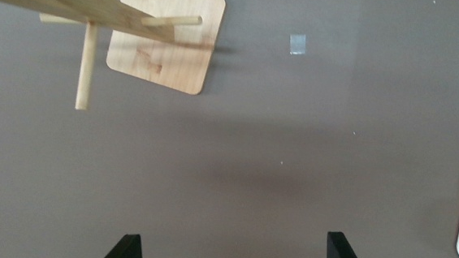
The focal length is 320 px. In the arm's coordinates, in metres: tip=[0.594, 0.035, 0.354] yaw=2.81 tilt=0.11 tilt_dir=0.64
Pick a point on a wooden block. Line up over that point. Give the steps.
Wooden block: at (176, 65)
Where the gripper would land: (262, 120)
Gap right in the picture ≈ -0.136 m
Gap up in the picture ≈ 0.093 m
Picture right, in the arm's axes = (cos(yaw), sin(yaw)) = (cos(2.81), sin(2.81)) = (-0.946, 0.326)
Picture up, in the arm's axes = (-sin(yaw), cos(yaw)) = (-0.326, -0.946)
Move = gap right * picture right + gap up * picture up = -0.136 * (-0.946, 0.326) + 0.093 * (-0.326, -0.946) = (0.098, -0.132) m
New position = tip + move = (0.594, 0.035) + (0.098, -0.132) = (0.692, -0.097) m
Distance to move = sqrt(0.098^2 + (-0.132)^2) = 0.164 m
Lined up to begin with (within 0.02 m)? 0.164 >= 0.02, so no
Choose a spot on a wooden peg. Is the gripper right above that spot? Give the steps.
Wooden peg: at (175, 20)
Where the gripper would land: (262, 120)
Gap right in the picture ≈ -0.089 m
Gap up in the picture ≈ 0.141 m
Picture right, in the arm's axes = (cos(yaw), sin(yaw)) = (cos(2.81), sin(2.81)) = (-0.946, 0.326)
Picture up, in the arm's axes = (-sin(yaw), cos(yaw)) = (-0.326, -0.946)
Move = gap right * picture right + gap up * picture up = -0.089 * (-0.946, 0.326) + 0.141 * (-0.326, -0.946) = (0.038, -0.162) m
New position = tip + move = (0.594, 0.035) + (0.038, -0.162) = (0.632, -0.127) m
Distance to move = sqrt(0.038^2 + (-0.162)^2) = 0.166 m
Lined up (within 0.02 m)? 0.166 >= 0.02, so no
